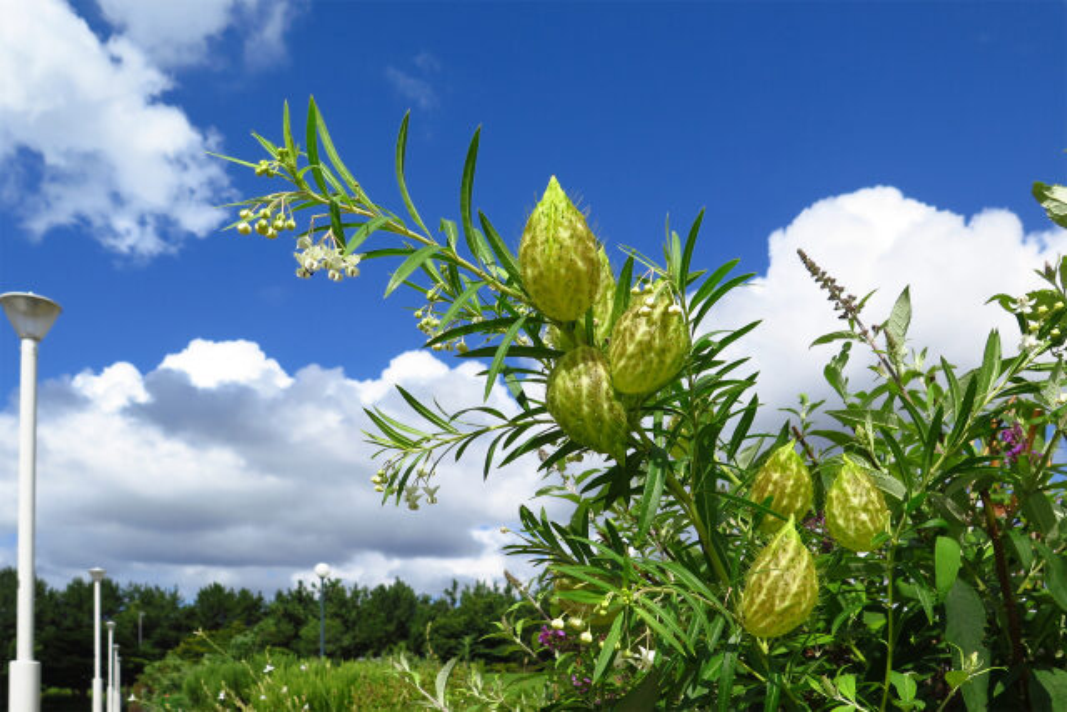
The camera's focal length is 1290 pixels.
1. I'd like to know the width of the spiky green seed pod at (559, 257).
0.036 meters
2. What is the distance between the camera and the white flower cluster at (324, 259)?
0.647 meters
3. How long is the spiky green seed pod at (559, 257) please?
0.067 meters
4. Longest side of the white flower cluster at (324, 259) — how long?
0.034 meters
